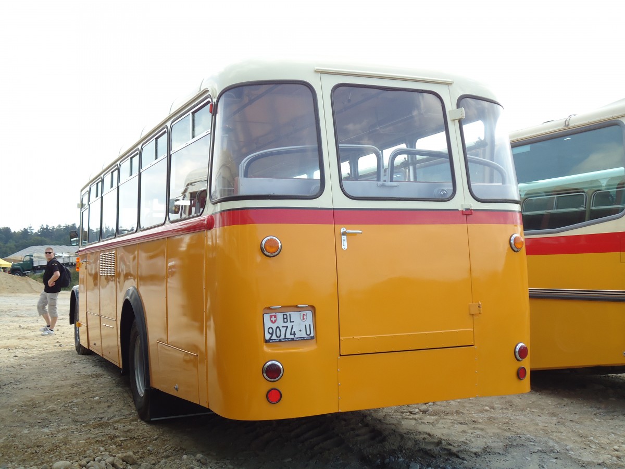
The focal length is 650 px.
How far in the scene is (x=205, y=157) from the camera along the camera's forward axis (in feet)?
15.4

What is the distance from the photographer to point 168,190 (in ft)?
18.2

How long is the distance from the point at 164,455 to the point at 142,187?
2724 mm

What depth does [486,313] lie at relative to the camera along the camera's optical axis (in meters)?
4.75

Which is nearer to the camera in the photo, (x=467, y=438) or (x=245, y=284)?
(x=245, y=284)

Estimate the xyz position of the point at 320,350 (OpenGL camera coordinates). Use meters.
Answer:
(0.05, -0.76, -4.25)

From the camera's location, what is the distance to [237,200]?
423cm

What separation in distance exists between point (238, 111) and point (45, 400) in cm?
455

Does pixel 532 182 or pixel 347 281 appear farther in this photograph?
pixel 532 182

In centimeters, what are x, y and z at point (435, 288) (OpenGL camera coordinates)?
(87, -39, -461)

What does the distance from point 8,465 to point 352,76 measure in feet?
12.7

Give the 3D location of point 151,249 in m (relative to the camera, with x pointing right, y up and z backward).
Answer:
(-1.44, -0.14, -5.80)

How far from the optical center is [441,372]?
4578mm

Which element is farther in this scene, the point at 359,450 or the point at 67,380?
the point at 67,380

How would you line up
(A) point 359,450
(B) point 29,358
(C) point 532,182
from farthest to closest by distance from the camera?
(B) point 29,358, (C) point 532,182, (A) point 359,450

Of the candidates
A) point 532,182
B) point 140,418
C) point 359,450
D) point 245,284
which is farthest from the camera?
point 532,182

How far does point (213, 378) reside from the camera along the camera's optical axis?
430 centimetres

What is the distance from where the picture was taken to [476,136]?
197 inches

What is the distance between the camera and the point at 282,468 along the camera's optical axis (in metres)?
4.68

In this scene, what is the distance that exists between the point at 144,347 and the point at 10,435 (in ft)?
4.51

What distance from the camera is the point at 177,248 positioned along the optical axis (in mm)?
5066

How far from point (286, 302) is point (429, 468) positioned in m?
1.62

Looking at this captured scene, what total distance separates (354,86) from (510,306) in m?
1.99
